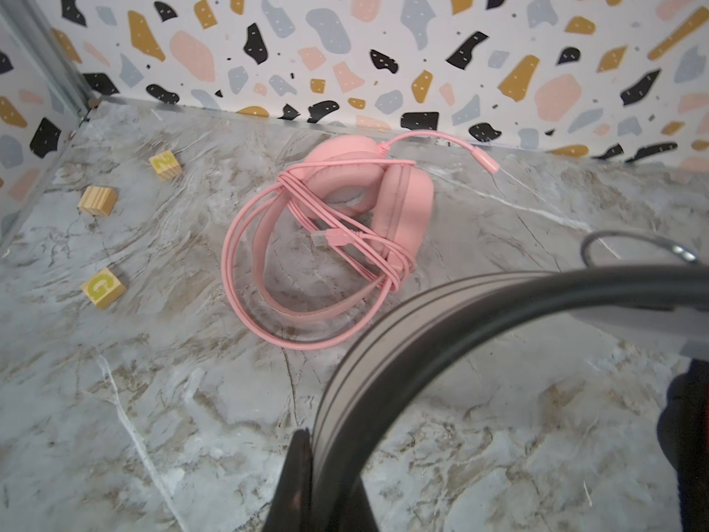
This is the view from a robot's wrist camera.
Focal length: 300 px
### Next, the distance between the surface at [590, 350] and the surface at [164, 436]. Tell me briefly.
Approximately 432 millimetres.

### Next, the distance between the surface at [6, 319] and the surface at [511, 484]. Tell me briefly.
Approximately 509 millimetres.

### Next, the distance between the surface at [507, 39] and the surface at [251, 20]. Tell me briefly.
Approximately 311 millimetres.

